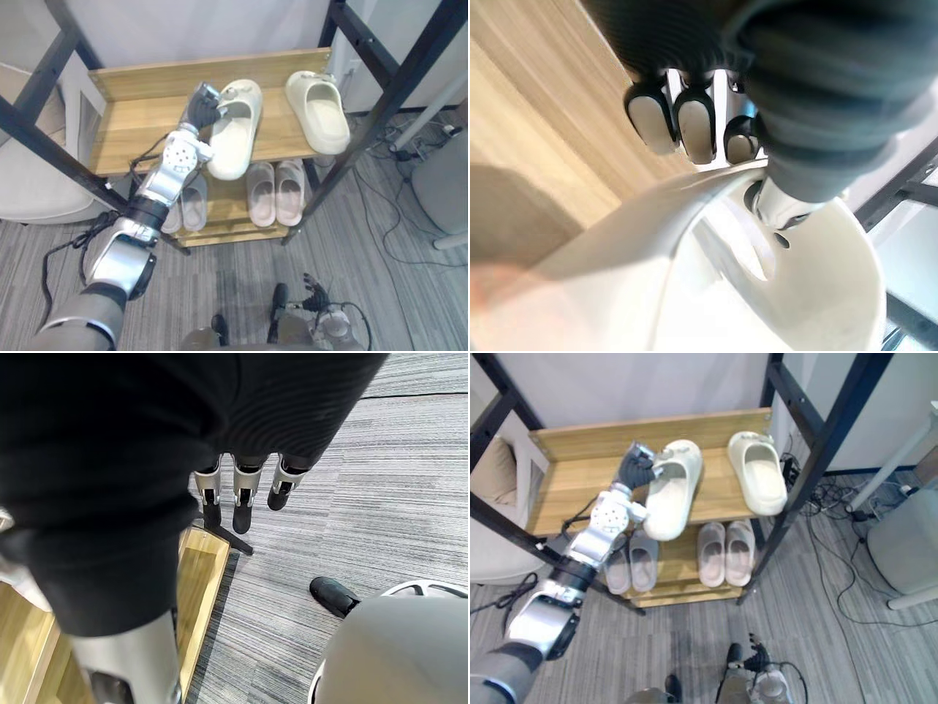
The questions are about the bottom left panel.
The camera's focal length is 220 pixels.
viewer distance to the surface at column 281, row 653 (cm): 55.3
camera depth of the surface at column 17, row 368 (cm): 3.0
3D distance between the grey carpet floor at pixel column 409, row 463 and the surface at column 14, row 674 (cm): 86.7
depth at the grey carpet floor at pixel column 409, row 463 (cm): 52.8
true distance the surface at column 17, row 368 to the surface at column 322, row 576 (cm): 60.1
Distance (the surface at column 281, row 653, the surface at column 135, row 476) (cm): 61.0
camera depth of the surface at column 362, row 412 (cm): 61.5
